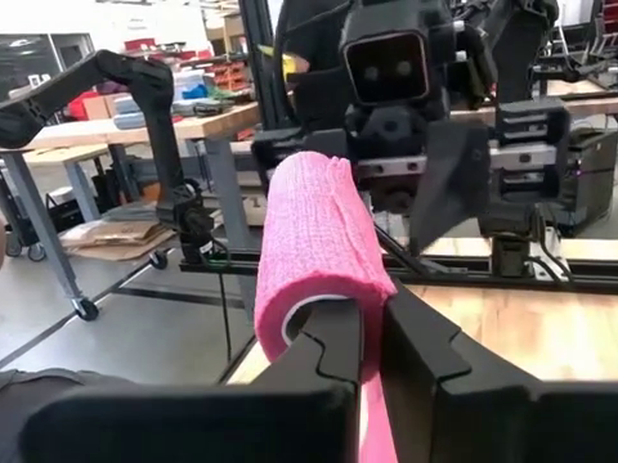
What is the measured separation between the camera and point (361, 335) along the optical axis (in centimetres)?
7.4

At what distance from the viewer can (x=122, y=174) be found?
2.721 meters

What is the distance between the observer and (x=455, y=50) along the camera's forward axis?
237 mm

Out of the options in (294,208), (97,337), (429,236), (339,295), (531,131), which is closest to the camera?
(339,295)

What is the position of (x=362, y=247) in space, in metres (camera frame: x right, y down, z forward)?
(0.014, 0.004, 0.106)

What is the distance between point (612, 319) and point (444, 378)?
0.625 metres

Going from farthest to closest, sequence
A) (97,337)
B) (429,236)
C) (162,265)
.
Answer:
1. (162,265)
2. (97,337)
3. (429,236)

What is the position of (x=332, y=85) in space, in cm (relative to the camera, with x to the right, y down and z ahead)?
(1.5, -9.0, 25.6)

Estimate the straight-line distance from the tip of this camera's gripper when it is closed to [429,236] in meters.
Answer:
0.098

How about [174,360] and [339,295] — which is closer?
[339,295]

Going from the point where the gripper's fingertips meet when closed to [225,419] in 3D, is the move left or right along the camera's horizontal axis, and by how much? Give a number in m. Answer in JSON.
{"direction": "left", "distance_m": 0.022}

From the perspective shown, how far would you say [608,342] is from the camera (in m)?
0.503

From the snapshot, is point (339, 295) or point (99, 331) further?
point (99, 331)

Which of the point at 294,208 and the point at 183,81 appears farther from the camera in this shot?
the point at 183,81

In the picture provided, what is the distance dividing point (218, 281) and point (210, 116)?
127.2cm

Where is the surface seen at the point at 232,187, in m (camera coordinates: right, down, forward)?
(-0.275, -0.161, 1.520)

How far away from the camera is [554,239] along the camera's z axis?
698 millimetres

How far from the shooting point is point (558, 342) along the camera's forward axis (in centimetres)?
51.9

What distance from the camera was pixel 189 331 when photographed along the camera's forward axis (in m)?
2.112

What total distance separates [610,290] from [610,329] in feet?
0.296

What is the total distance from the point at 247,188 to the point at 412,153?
1.740 m

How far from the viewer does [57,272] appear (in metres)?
2.262

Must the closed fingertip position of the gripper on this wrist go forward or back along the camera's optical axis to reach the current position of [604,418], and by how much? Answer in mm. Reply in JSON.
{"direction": "back", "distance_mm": 75}

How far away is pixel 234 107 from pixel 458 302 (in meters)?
1.259

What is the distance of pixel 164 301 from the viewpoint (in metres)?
2.420

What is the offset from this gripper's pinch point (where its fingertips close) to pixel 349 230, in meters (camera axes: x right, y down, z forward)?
(-0.004, -0.018, 0.003)

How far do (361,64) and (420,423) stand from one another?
0.210 m
